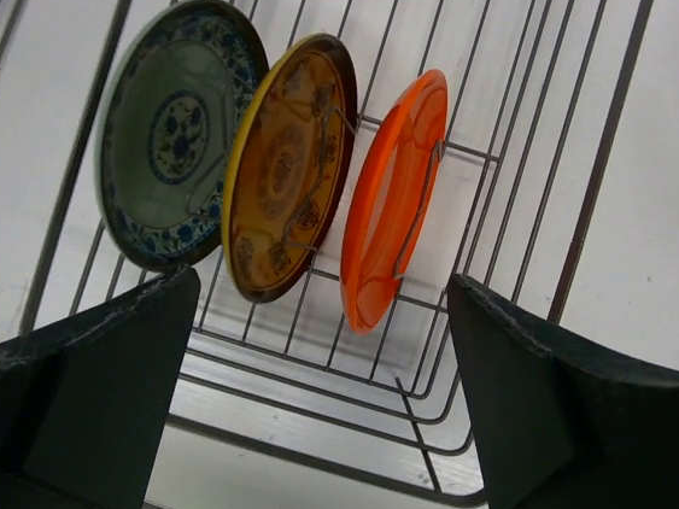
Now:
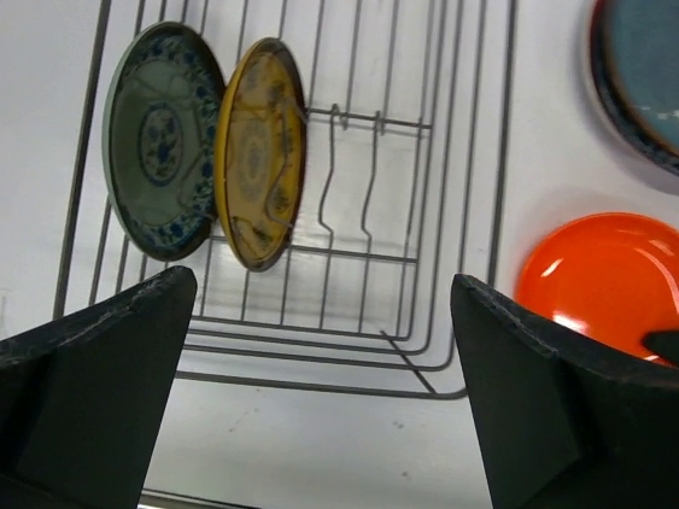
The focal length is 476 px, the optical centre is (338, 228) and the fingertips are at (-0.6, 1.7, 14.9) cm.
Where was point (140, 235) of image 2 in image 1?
[134, 240]
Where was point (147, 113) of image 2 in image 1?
[167, 102]
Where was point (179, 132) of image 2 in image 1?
[204, 124]
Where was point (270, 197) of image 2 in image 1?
[297, 212]
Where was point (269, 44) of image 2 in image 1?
[321, 40]
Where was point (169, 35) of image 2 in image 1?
[206, 14]
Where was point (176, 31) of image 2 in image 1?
[216, 10]
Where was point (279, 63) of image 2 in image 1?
[330, 63]
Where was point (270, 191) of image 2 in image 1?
[299, 205]
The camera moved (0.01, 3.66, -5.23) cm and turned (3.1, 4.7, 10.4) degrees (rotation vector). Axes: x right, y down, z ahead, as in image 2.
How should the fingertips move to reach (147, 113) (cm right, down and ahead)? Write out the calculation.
In image 1: (167, 102)
Lens distortion: small
With the camera's turn undone = (167, 102) rotated by (-3.1, -4.7, -10.4) degrees = (105, 162)
Disparity in y = 162 − 113 = 49 px
Pixels from centre = 162 − 228 = -66 px
Depth = (focal length × move down − pixels from centre × move ahead) ÷ disparity = (476 × 3.66 − (-66) × (-5.23)) ÷ 49 = (1742.16 − 345.18) ÷ 49 = 1396.98 ÷ 49 = 28.5 cm
Right of the camera ≈ -11.6 cm
Down from the camera ≈ -7.0 cm
Offset = (right, down, depth) − fingertips = (-11.6, -7.0, 28.5) − (-0.6, 1.7, 14.9) = (-11.0, -8.7, 13.6) cm
Is that point where the fingertips would close? no
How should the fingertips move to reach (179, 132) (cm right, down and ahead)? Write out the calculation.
In image 1: (204, 124)
Lens distortion: small
With the camera's turn undone = (204, 124) rotated by (-3.1, -4.7, -10.4) degrees = (148, 178)
Disparity in y = 178 − 132 = 46 px
Pixels from centre = 178 − 228 = -50 px
Depth = (focal length × move down − pixels from centre × move ahead) ÷ disparity = (476 × 3.66 − (-50) × (-5.23)) ÷ 46 = (1742.16 − 261.5) ÷ 46 = 1480.66 ÷ 46 = 32.2 cm
Right of the camera ≈ -10.9 cm
Down from the camera ≈ -6.6 cm
Offset = (right, down, depth) − fingertips = (-10.9, -6.6, 32.2) − (-0.6, 1.7, 14.9) = (-10.3, -8.3, 17.3) cm
Is that point where the fingertips would close? no
